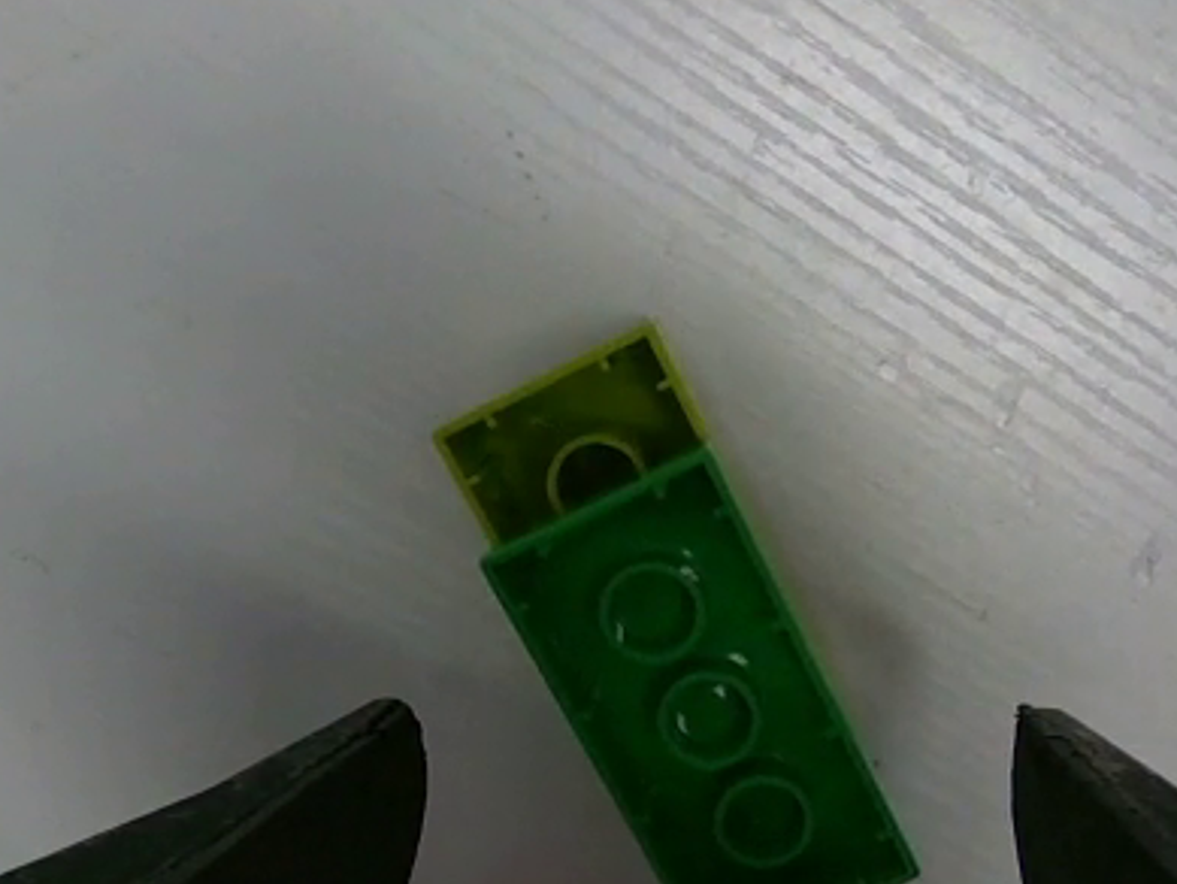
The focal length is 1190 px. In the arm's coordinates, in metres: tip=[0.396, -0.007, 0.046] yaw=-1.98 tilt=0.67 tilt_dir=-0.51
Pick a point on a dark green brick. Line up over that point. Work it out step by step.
Dark green brick: pixel (697, 715)
Spot straight below the gripper: (711, 724)
Gap right in the image: about -0.001 m
Gap up in the image: about 0.001 m
Image right, in the arm's axes = (cos(yaw), sin(yaw)) = (cos(-1.98), sin(-1.98)) = (-0.398, -0.917)
Image up, in the arm's axes = (-sin(yaw), cos(yaw)) = (0.917, -0.398)
Move = gap right * image right + gap up * image up = -0.001 * (-0.398, -0.917) + 0.001 * (0.917, -0.398) = (0.001, 0.001) m
Target = tip + move = (0.396, -0.007) + (0.001, 0.001) = (0.397, -0.006) m
Length of the move = sqrt(0.001^2 + 0.001^2) = 0.001 m
Lined up to begin with (within 0.02 m)? 0.001 < 0.02, so yes
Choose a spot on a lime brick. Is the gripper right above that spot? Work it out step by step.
Lime brick: pixel (570, 440)
Spot straight below the gripper: (711, 724)
Gap right in the image: about -0.017 m
Gap up in the image: about 0.035 m
Image right, in the arm's axes = (cos(yaw), sin(yaw)) = (cos(-1.98), sin(-1.98)) = (-0.398, -0.917)
Image up, in the arm's axes = (-sin(yaw), cos(yaw)) = (0.917, -0.398)
Move = gap right * image right + gap up * image up = -0.017 * (-0.398, -0.917) + 0.035 * (0.917, -0.398) = (0.039, 0.002) m
Target = tip + move = (0.396, -0.007) + (0.039, 0.002) = (0.435, -0.005) m
Length of the move = sqrt(0.039^2 + 0.002^2) = 0.039 m
Lined up (within 0.02 m)? 0.039 >= 0.02, so no
